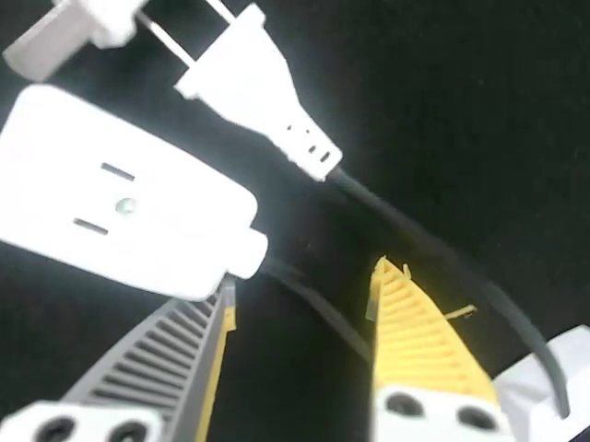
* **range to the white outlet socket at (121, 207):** 8.8 cm
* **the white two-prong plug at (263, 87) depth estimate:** 9.7 cm
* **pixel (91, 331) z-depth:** 11.3 cm
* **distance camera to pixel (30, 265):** 10.4 cm
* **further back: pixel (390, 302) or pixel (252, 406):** pixel (252, 406)
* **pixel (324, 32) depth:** 11.0 cm
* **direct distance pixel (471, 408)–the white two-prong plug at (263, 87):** 7.7 cm
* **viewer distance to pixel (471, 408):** 7.5 cm
